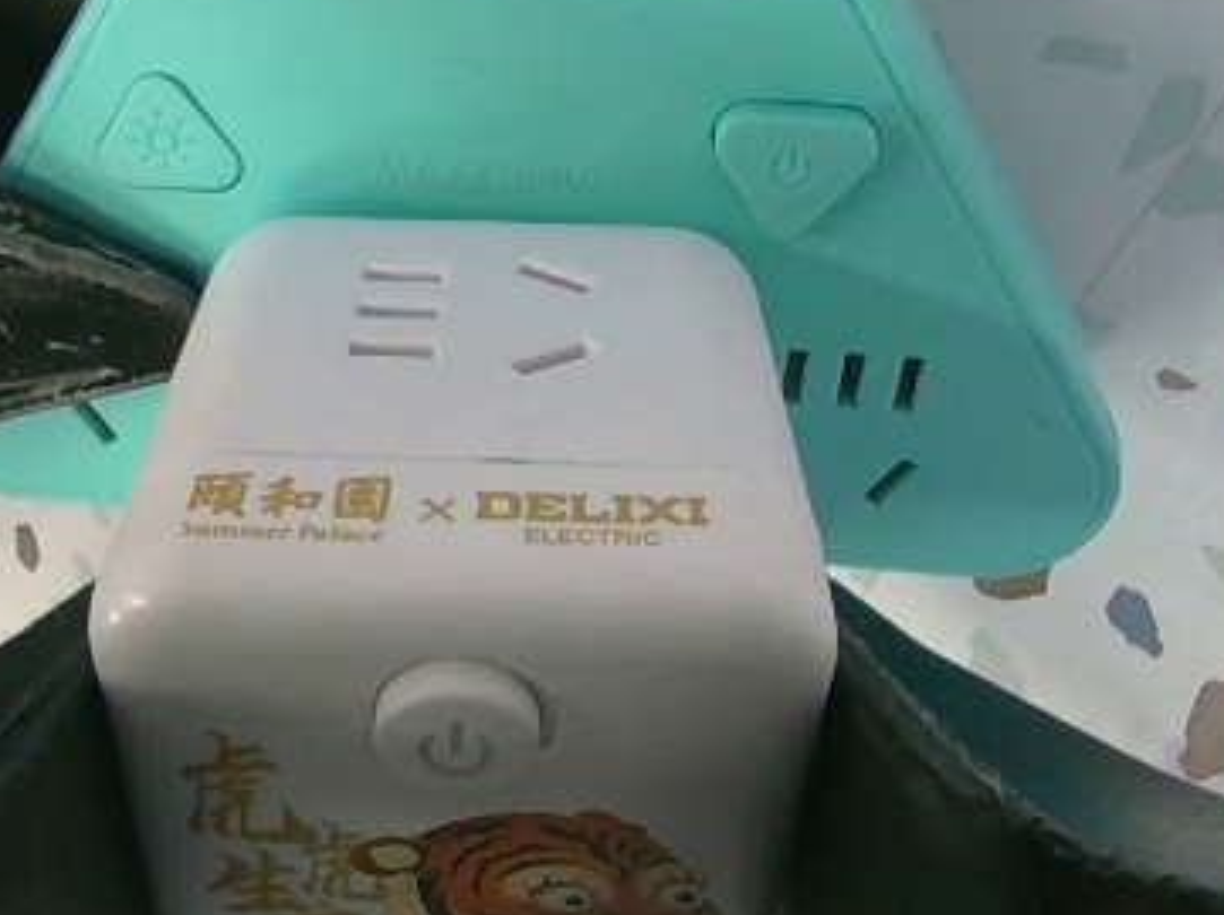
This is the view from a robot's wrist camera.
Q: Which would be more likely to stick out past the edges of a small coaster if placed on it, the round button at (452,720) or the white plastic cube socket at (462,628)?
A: The white plastic cube socket.
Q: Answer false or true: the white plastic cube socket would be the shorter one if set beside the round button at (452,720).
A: False.
